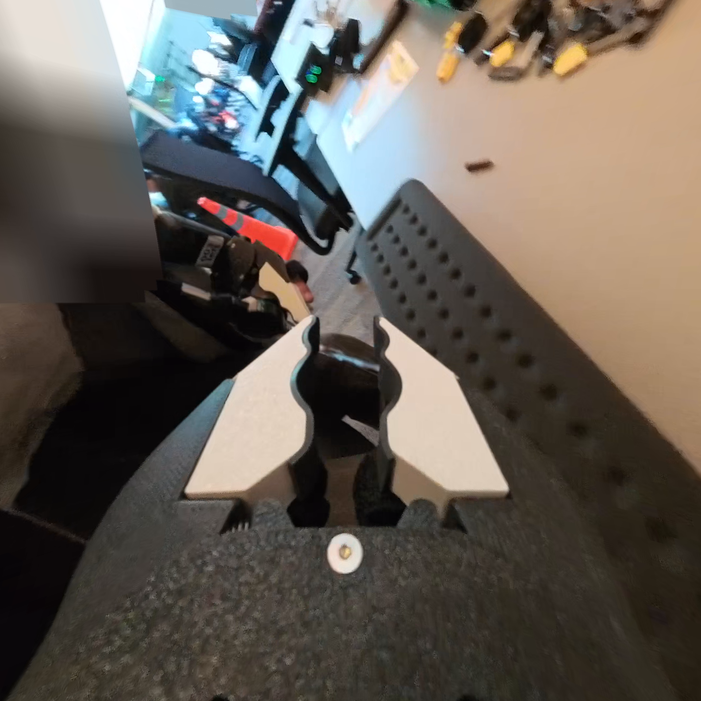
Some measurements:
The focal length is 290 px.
Operator: Need to know if the spot at pixel (598, 39) is further from the camera than the spot at pixel (122, 318).
Robot: nope
Operator: Does the camera see the spot at pixel (426, 208) from a shorter distance than the spot at pixel (672, 165)?
Robot: nope
Operator: Say the depth of the spot at pixel (455, 303). Round it.
Robot: 22 centimetres
Operator: What is the distance between the camera and the spot at pixel (156, 87)? Round it.
Robot: 405 centimetres
